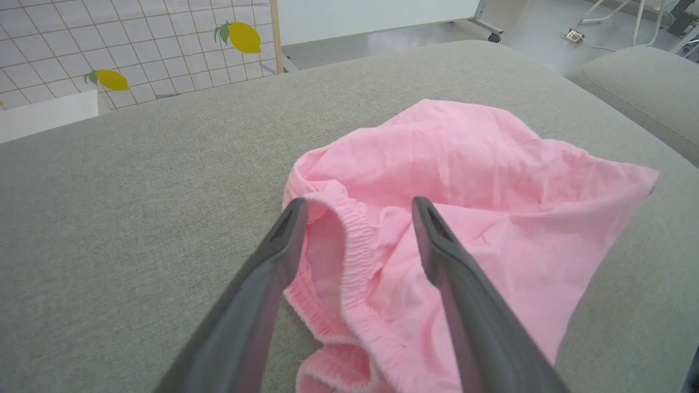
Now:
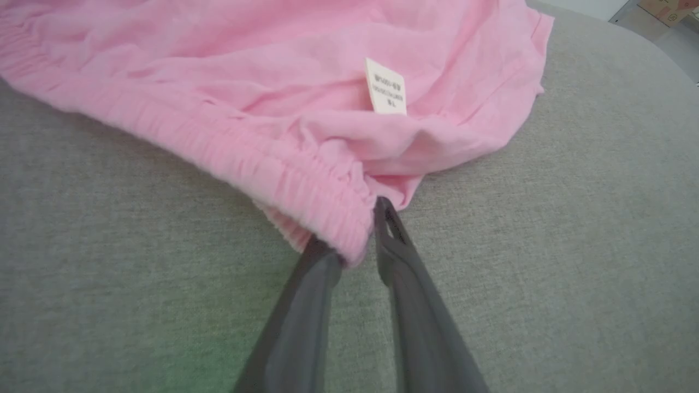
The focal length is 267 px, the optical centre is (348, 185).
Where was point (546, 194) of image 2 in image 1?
hidden
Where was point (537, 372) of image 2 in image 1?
out of view
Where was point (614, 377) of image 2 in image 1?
out of view
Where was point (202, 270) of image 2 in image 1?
out of view
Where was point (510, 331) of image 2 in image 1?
out of view
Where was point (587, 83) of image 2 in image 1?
hidden
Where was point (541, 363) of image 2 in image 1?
out of view
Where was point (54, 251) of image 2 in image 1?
out of view
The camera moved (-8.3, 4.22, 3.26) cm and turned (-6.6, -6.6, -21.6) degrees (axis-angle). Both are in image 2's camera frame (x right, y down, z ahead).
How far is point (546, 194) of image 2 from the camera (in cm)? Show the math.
Match in image 1: hidden, so can't triangulate
Depth: about 15.8 cm
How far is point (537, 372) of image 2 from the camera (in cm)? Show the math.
Match in image 1: out of view, so can't triangulate
Depth: about 11.1 cm
